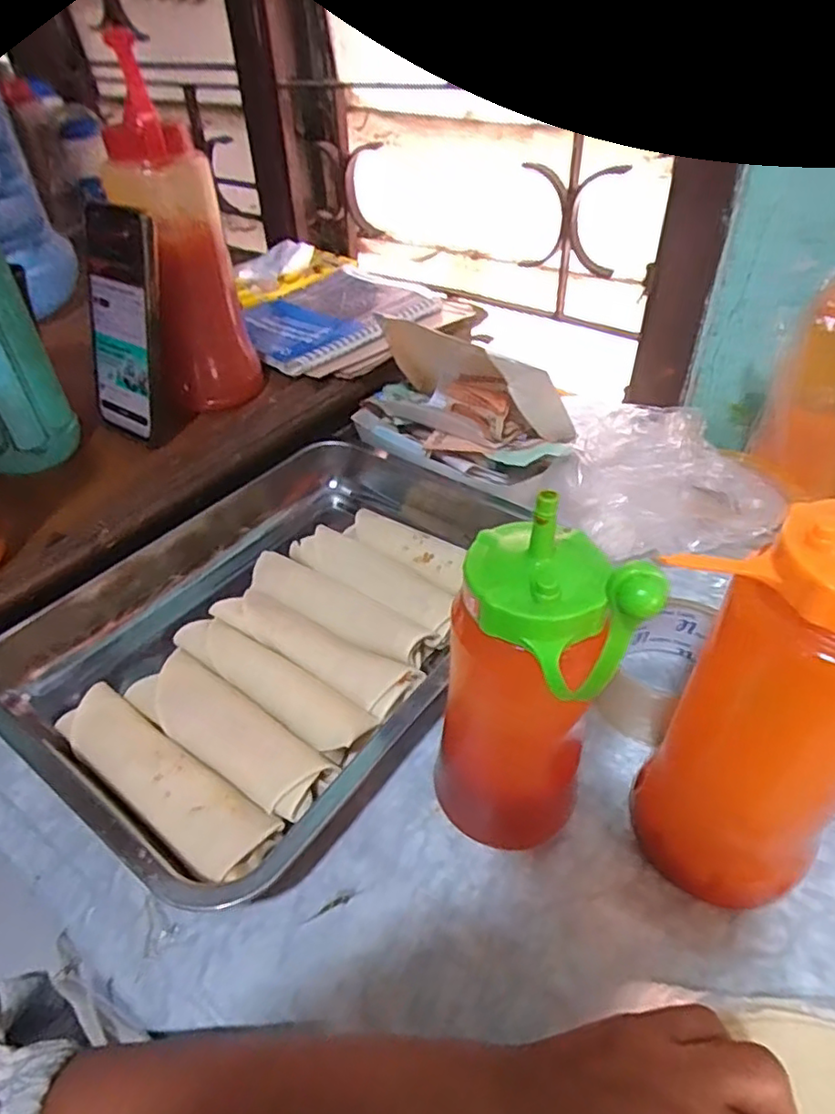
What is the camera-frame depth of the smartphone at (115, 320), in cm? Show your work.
Edges: (115, 205), (126, 433)
True size parallel to the image plane ≈ 16.8 cm
Size in the image = sqrt((126 - 115)^2 + (433 - 205)^2) = 228 px
Focal length ≈ 640 px
Depth = focal length * true size / size in the image = 640 * 16.8 / 228 = 47.2 cm
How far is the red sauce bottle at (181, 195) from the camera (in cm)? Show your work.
Edges: (117, 24), (218, 410)
True size parallel to the image plane ≈ 29.2 cm
Size in the image = sqrt((218 - 117)^2 + (410 - 24)^2) = 399 px
Depth = focal length * true size / size in the image = 640 * 29.2 / 399 = 46.8 cm
